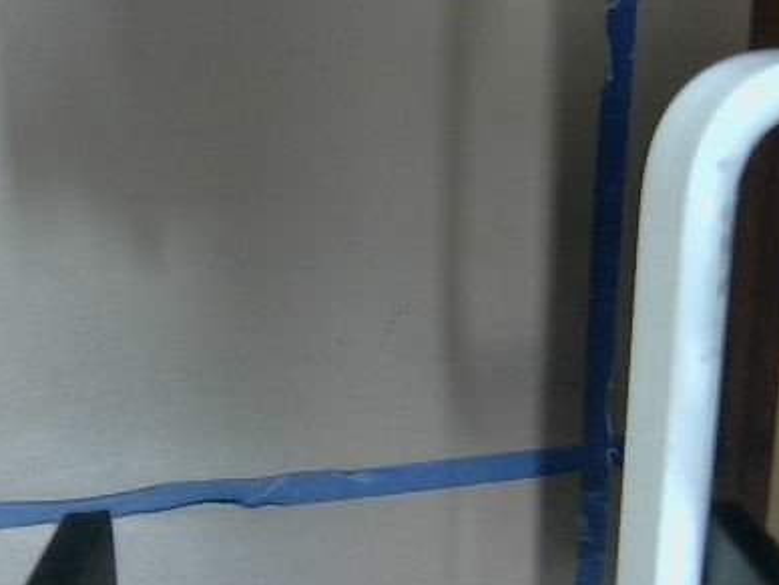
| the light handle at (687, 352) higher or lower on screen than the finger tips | Higher. |
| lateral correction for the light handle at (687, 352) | Right. |
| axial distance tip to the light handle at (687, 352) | 1.1 cm. |
